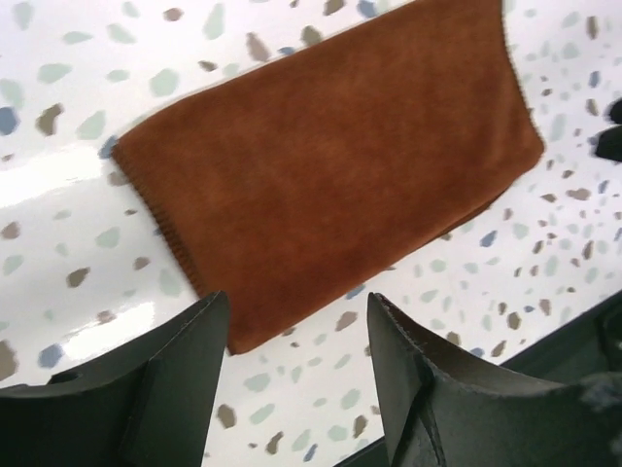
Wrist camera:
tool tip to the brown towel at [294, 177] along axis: 12.3 cm
